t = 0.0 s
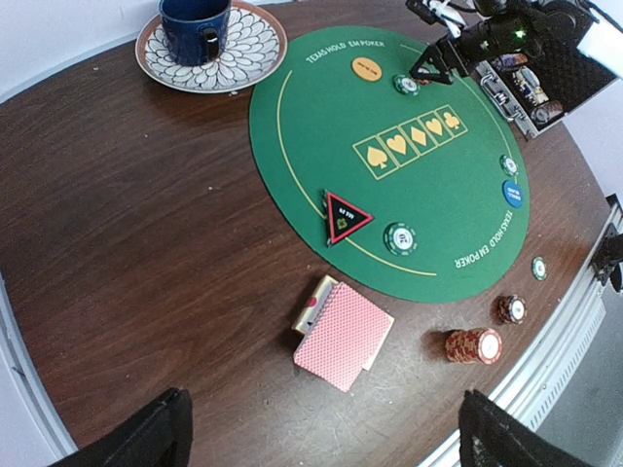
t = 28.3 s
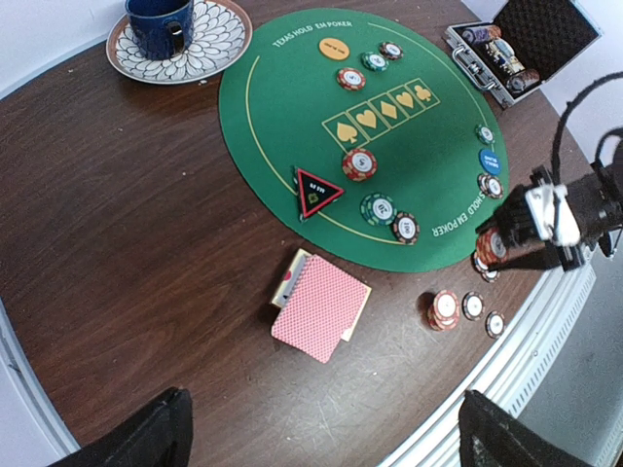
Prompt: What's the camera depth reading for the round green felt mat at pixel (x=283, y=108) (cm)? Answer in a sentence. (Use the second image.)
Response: It's 40.5 centimetres away.

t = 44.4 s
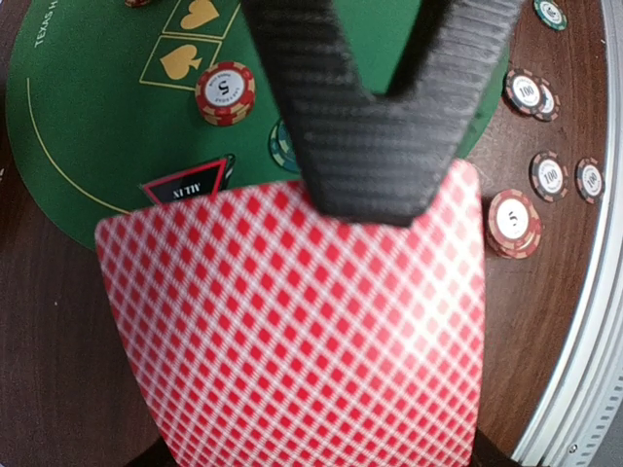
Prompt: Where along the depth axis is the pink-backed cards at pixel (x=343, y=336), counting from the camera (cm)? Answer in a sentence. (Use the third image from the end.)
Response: I'd say 31.0 centimetres.

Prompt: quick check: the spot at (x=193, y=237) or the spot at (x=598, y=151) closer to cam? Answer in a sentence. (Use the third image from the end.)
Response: The spot at (x=193, y=237) is nearer the lens.

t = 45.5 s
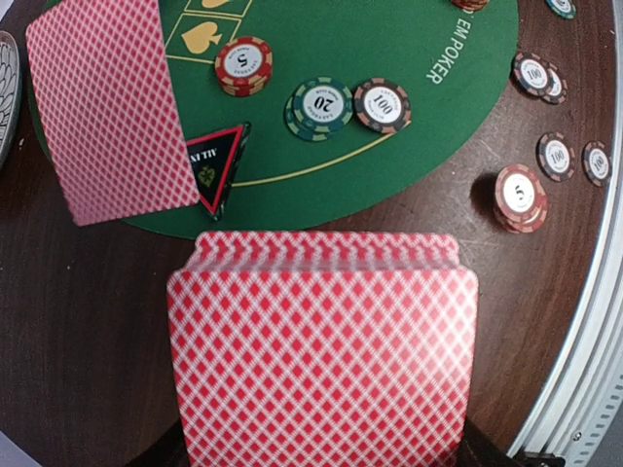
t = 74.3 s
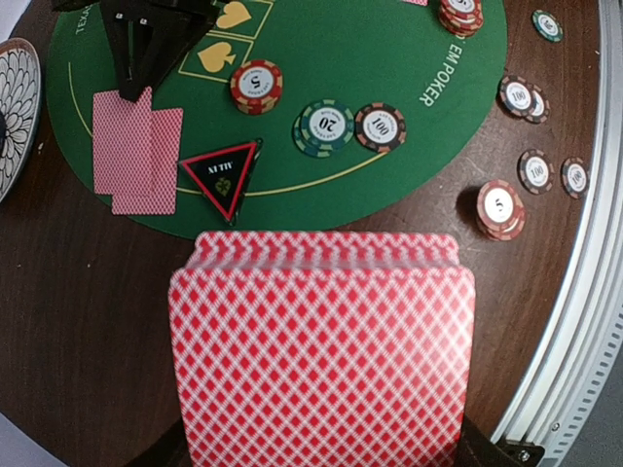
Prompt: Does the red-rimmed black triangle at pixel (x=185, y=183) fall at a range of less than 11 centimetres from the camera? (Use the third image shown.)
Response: No.

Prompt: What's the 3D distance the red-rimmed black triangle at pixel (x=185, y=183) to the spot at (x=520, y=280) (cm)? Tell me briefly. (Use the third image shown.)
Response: Estimated: 24.3 centimetres.

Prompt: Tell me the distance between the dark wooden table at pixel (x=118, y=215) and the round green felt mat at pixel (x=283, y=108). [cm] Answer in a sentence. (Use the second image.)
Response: My estimate is 24.6 centimetres.

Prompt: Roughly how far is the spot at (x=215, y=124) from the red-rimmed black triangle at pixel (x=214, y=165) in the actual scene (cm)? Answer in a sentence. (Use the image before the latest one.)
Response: I get 3.4 centimetres.

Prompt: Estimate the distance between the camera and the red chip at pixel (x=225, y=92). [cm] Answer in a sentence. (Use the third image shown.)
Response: The camera is 18.9 centimetres from the red chip at pixel (x=225, y=92).

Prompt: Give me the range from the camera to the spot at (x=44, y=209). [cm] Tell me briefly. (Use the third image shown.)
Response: Close to 20.1 centimetres.

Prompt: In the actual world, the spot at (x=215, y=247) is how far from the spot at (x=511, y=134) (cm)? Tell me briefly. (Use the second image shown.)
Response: roughly 56.5 centimetres

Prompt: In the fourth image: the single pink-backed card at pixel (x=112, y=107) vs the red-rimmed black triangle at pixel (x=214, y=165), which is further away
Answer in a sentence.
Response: The red-rimmed black triangle lies farther out.

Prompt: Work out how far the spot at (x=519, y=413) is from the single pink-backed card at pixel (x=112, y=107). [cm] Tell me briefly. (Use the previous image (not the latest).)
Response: Looks like 33.0 centimetres.

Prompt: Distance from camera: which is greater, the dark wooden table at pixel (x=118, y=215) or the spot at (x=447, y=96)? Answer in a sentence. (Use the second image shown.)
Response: The spot at (x=447, y=96) is the farther one.

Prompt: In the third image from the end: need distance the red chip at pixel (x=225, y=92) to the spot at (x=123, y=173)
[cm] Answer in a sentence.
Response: It comes to 9.4 centimetres.

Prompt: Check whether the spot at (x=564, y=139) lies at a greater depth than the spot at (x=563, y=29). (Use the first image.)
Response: Yes.

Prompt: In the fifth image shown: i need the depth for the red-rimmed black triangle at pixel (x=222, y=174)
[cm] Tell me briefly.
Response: Roughly 23.0 centimetres.

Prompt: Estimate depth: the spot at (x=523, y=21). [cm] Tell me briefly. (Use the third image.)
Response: Around 20.7 centimetres.

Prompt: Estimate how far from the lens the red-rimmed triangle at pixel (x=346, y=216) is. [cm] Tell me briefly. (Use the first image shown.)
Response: About 37.2 centimetres from the camera.

